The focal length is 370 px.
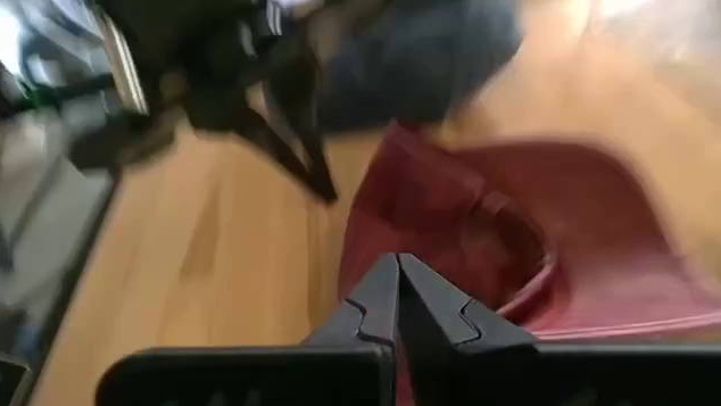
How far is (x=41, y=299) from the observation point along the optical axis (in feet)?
1.006

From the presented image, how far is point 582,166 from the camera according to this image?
25.4 cm

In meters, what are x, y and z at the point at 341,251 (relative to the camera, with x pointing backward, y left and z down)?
(-0.276, 0.014, 0.037)

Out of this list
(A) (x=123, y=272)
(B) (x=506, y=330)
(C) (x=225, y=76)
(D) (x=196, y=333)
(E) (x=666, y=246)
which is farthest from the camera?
(A) (x=123, y=272)

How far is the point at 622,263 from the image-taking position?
0.693ft

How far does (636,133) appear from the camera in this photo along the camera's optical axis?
0.275m

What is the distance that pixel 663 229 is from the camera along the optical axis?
0.221 metres

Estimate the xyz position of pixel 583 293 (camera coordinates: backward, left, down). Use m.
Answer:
(-0.204, -0.125, 0.051)

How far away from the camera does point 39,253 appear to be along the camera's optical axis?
0.353 metres

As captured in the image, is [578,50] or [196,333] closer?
[196,333]

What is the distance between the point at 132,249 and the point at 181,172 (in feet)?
0.298

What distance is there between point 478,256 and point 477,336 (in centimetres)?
18.0

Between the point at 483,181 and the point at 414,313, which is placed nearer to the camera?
the point at 414,313

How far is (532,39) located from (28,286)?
51.7 centimetres

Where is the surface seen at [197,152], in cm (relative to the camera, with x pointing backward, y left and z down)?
(-39.4, 17.4, -5.3)

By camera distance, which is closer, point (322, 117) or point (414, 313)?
point (414, 313)

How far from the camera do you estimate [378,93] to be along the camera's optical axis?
341 millimetres

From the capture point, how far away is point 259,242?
0.989ft

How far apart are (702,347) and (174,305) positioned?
0.313m

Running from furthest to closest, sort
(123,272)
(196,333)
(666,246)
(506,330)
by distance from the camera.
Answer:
(123,272) → (196,333) → (666,246) → (506,330)

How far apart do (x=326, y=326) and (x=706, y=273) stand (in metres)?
0.244

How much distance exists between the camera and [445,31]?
0.296 m

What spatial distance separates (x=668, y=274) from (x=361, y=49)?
28.1cm
